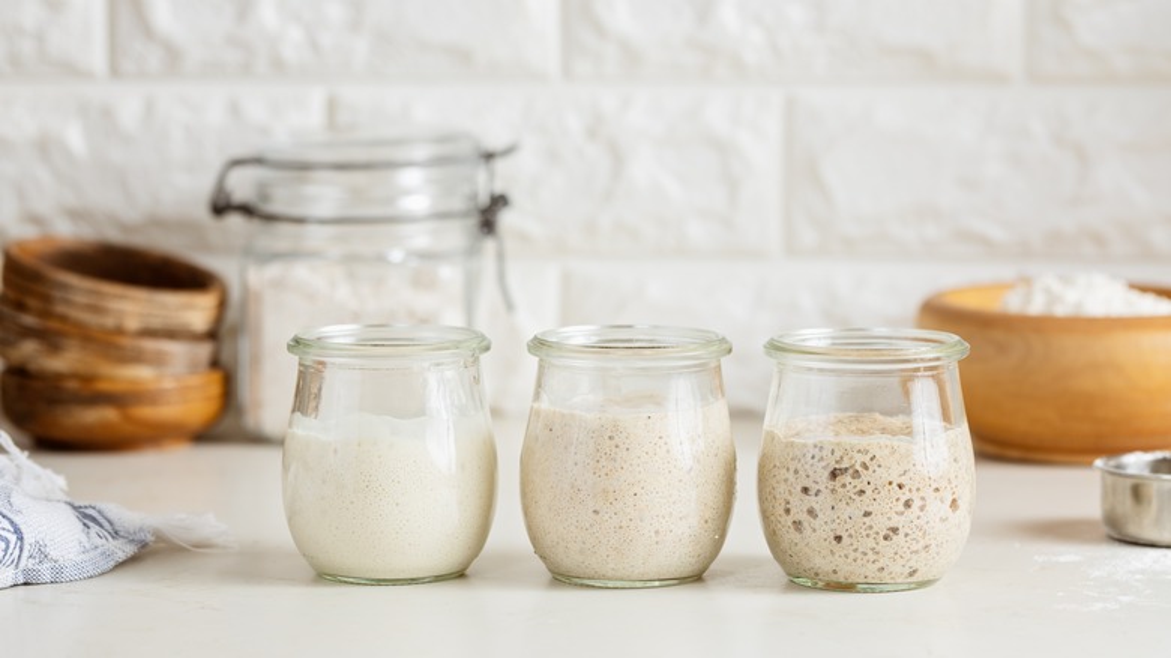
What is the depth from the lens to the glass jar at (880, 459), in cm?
95.3
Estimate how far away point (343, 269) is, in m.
1.286
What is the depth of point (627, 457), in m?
0.957
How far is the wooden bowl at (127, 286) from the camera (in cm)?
126.2
